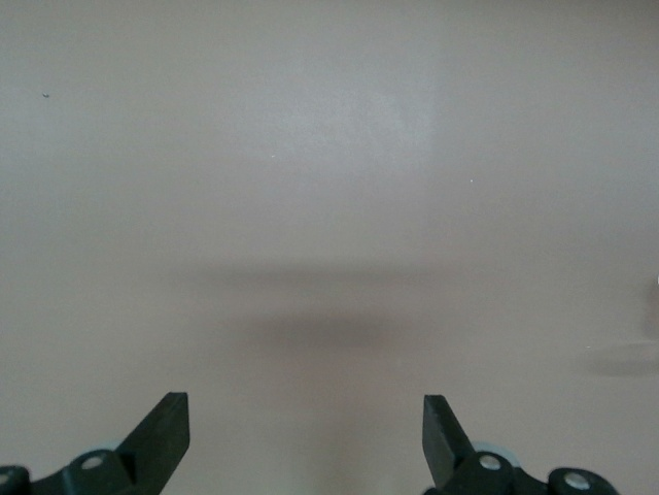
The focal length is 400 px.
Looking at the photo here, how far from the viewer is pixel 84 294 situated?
0.575 meters

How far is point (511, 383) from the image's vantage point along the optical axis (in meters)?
0.597

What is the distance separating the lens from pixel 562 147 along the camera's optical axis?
543 millimetres

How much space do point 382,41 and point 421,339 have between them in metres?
0.415

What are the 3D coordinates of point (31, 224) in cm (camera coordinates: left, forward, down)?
(42.6, 55.9, -3.9)

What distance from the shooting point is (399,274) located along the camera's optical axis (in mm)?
571

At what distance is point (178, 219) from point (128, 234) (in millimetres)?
77

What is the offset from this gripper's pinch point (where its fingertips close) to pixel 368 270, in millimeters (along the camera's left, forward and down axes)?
(-61, 405, -36)

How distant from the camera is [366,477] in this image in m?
0.620

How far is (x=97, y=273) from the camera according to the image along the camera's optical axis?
22.47 inches

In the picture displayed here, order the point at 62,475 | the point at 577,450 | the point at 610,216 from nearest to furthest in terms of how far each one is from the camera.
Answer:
the point at 62,475 → the point at 610,216 → the point at 577,450

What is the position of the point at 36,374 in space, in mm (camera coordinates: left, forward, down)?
(444, 593, 184)

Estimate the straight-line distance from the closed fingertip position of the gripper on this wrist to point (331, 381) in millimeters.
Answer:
450

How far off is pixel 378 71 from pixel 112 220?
419 millimetres

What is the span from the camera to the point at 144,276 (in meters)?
0.571

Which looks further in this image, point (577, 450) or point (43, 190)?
point (577, 450)

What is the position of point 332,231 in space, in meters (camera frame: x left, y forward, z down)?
(0.001, 0.561, -0.029)

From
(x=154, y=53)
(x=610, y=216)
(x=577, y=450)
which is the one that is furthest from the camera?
(x=577, y=450)

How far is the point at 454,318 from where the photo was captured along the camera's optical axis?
581 millimetres

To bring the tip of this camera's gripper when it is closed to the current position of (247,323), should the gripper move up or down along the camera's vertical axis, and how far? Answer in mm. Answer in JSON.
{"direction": "down", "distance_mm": 42}

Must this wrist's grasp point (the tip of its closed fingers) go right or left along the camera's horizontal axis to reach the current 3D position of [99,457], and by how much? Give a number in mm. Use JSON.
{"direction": "left", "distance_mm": 51}

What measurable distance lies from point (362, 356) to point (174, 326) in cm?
28.0

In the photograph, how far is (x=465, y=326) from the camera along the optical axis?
58.3cm

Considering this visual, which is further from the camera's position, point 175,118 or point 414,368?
point 414,368

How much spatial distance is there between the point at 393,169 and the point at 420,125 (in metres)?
0.069

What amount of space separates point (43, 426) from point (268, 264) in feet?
1.416
